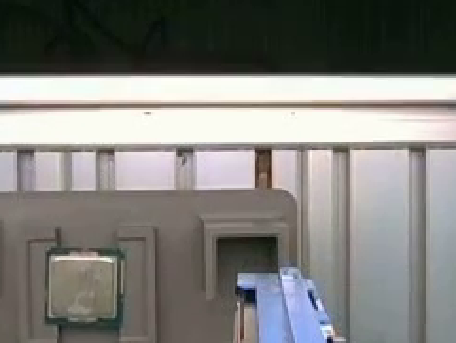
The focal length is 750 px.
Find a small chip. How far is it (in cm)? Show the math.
Location: (82, 275)
Edge pixels: (48, 286), (120, 286)
Size in the image = 120 - 48 = 72 px
Actual size ~ 3.4 cm
Distance from the camera = focal length * actual size / size in the image = 750 * 3.4 / 72 = 35.4 cm
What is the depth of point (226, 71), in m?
1.224
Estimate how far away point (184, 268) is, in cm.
36.8
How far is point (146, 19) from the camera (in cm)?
121.6
